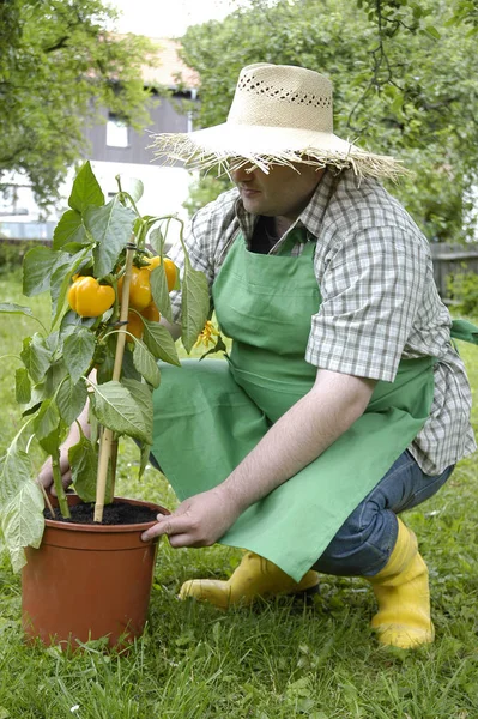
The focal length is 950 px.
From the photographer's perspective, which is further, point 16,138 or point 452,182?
point 16,138

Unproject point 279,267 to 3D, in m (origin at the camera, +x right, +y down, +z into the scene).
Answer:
(0.09, -0.20, 2.10)

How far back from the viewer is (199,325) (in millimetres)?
1882

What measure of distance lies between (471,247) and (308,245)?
11.2 metres

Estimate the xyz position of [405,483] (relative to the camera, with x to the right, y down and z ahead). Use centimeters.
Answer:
(37, 27, 209)

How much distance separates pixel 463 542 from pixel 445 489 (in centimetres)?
62

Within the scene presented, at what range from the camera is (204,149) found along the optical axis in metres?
1.98

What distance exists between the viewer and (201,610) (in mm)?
2094

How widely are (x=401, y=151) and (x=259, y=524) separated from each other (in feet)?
27.2

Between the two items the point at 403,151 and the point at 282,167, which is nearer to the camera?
the point at 282,167

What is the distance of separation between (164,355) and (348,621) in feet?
2.49

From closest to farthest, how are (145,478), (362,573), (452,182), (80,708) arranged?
(80,708) → (362,573) → (145,478) → (452,182)

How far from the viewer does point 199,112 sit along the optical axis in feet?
34.9

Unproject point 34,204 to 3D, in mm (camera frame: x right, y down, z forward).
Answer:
(-4477, -3390, 20797)

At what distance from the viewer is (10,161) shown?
1452 cm

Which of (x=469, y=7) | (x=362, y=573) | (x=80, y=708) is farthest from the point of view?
(x=469, y=7)

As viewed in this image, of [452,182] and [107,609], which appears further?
[452,182]

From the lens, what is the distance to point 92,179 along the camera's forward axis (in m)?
1.78

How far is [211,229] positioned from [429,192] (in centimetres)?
900

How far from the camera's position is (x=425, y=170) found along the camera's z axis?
9898 mm

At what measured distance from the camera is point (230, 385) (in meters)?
2.31

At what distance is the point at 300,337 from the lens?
6.84 feet

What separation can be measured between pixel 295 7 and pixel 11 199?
36.2 ft
